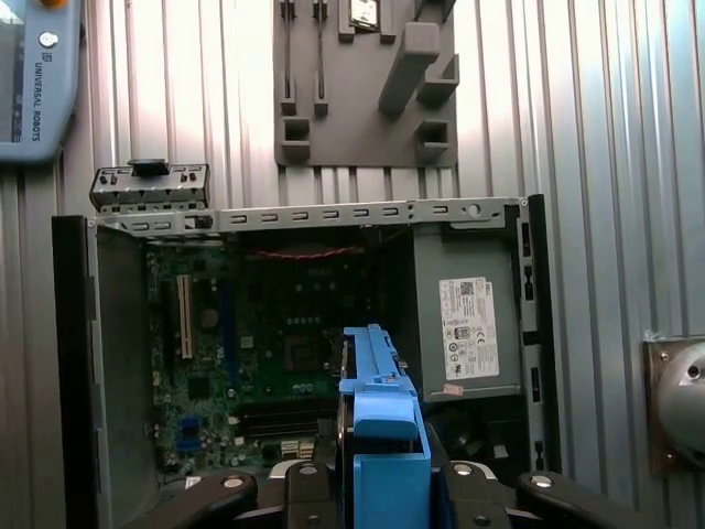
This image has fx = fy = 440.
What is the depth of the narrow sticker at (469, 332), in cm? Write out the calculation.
True span ≈ 7.7 cm
Endpoints: (465, 279), (473, 377)
Span in the image = √((473 − 465)² + (377 − 279)²) = 98 px
Distance = focal length × true span / span in the image = 440 × 7.7 / 98 = 34.6 cm
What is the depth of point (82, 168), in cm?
47.1
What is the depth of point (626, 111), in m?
0.53
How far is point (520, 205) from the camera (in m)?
0.34
